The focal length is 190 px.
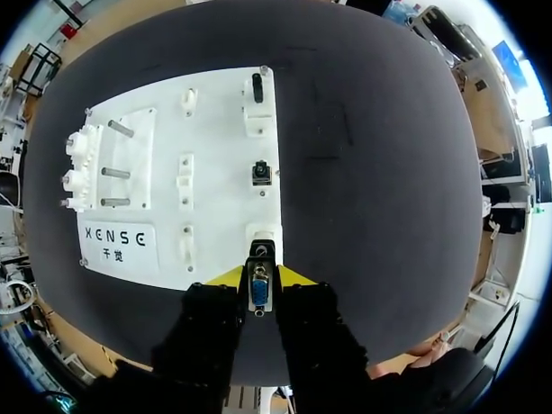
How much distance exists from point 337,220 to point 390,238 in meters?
0.081

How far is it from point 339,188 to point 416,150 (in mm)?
142

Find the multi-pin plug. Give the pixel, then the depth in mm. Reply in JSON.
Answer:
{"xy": [259, 294], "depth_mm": 99}

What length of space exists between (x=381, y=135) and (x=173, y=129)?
247 millimetres

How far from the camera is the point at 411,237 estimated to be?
0.208 meters

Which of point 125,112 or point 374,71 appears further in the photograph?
point 374,71

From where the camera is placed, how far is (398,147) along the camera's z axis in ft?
0.666

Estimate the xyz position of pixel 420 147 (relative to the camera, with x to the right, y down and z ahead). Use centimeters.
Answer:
(21.1, -8.3, 20.6)

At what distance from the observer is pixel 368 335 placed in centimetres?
21.0

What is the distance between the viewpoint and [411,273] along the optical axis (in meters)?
0.211

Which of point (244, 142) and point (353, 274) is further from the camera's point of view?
point (353, 274)

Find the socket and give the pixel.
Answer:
(262, 235)

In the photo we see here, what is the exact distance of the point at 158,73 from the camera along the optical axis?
0.577ft

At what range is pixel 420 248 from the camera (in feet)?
0.691

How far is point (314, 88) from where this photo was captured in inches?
7.60

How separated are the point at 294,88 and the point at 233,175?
126mm

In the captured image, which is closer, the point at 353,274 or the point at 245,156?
the point at 245,156

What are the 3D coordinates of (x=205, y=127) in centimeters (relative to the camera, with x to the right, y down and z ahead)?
(-7.3, -8.3, 17.7)

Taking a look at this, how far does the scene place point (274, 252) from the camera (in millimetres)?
114
